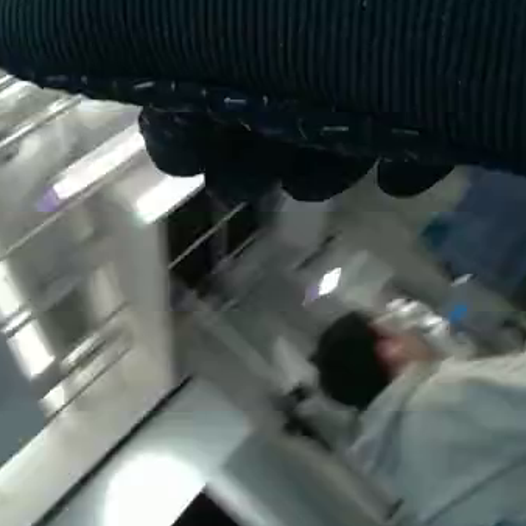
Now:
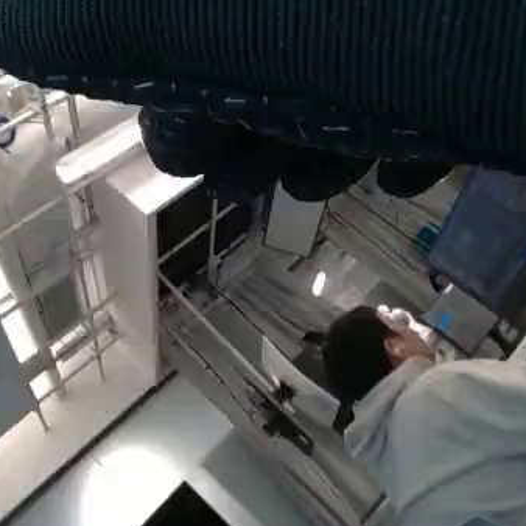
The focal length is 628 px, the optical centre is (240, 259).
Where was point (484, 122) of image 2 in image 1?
on the gripper
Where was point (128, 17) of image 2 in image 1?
on the gripper
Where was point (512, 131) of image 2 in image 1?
on the gripper
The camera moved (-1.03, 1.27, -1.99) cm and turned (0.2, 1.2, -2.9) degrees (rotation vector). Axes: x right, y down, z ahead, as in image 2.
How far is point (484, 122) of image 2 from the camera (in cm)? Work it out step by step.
In image 1: it moves with the camera, so can't triangulate
Depth by eye ≈ 6.2 cm
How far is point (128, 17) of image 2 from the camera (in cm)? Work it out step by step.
In image 1: it moves with the camera, so can't triangulate
Depth by eye ≈ 7.4 cm
